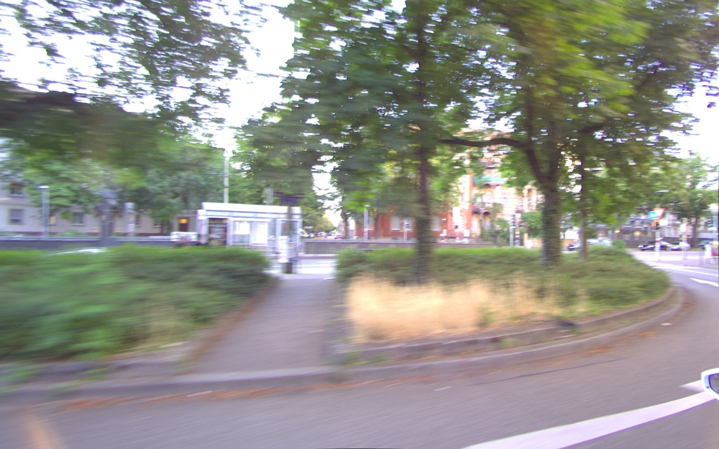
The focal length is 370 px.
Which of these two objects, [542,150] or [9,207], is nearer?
[542,150]

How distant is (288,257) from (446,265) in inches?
218

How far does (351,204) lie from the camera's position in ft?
33.1

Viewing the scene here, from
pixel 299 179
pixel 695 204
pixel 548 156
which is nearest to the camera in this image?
pixel 299 179

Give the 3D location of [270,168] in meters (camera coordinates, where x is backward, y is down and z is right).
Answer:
(-5.56, -0.86, -1.39)

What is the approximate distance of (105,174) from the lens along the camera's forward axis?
120 feet

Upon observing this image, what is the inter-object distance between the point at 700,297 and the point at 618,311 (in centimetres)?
575

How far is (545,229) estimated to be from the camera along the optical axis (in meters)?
11.3

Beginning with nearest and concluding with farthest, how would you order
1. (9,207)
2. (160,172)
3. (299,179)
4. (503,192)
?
(299,179), (160,172), (9,207), (503,192)

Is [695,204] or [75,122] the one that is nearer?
[75,122]

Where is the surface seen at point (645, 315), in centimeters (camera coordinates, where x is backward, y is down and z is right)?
(-696, 161, 535)

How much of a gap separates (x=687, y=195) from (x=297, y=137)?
3026 inches

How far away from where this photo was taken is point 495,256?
11.4 m

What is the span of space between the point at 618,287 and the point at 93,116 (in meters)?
11.6

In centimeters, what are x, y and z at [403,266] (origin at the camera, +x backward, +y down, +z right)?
(-949, 99, 107)

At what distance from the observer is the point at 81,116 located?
714 cm

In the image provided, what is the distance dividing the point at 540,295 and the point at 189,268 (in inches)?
281

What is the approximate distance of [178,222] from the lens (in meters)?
56.1

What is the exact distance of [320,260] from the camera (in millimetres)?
19699

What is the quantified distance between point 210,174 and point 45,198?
1340 cm

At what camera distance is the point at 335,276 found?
9.72 metres

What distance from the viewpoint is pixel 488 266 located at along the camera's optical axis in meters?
9.97

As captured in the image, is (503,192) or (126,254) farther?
(503,192)
